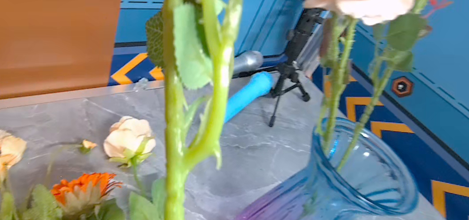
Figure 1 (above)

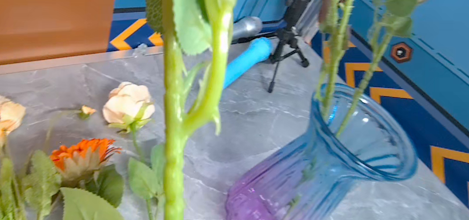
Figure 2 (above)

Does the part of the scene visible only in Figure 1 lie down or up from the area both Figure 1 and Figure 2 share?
Up.
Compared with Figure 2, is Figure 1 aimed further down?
No.
